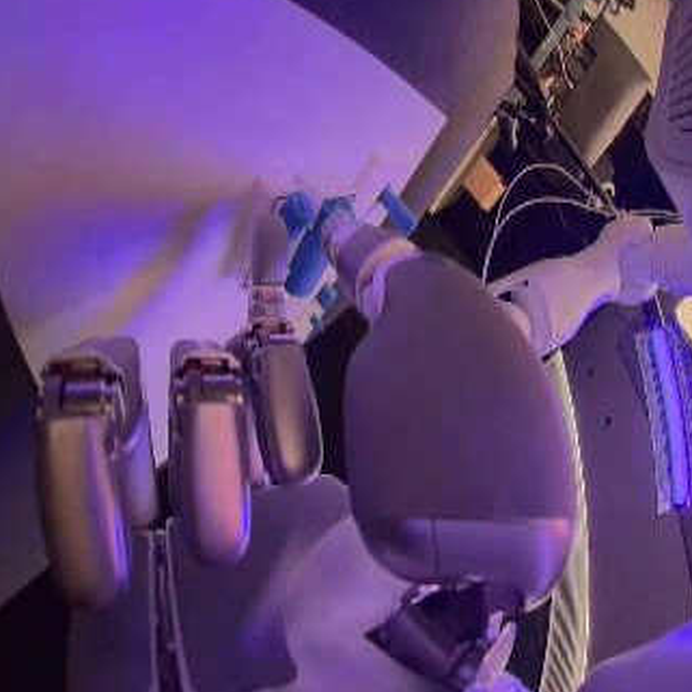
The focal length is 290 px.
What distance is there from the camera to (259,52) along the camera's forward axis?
0.076 meters

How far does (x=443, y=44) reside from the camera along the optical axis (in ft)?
0.543

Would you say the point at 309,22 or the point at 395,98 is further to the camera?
the point at 395,98

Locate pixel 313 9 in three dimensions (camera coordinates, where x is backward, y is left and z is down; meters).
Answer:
(-0.077, 0.009, -0.099)

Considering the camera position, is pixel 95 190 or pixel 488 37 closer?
pixel 95 190

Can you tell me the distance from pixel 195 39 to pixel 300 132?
0.073m

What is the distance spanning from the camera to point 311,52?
9.3cm

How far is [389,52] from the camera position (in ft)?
0.424

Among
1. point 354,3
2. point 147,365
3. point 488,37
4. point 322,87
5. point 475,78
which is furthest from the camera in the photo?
point 475,78

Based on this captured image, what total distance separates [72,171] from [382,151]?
0.217m

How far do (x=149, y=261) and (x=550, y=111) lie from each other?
84.8cm

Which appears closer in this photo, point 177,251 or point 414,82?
point 177,251

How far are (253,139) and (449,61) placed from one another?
0.667ft

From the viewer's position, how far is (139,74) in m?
0.050

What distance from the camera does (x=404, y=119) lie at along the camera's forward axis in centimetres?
20.6

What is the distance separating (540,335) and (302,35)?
430mm

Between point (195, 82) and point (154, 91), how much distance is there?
0.55 inches

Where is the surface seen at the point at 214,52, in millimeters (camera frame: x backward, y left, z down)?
(-63, 39, -71)

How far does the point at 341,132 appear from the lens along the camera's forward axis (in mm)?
152

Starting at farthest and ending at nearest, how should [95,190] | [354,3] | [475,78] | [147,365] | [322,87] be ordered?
1. [475,78]
2. [147,365]
3. [322,87]
4. [354,3]
5. [95,190]

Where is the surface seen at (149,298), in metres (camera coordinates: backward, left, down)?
(-0.115, 0.091, -0.016)

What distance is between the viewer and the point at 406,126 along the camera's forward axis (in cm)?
21.9

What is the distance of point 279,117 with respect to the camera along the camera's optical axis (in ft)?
0.349
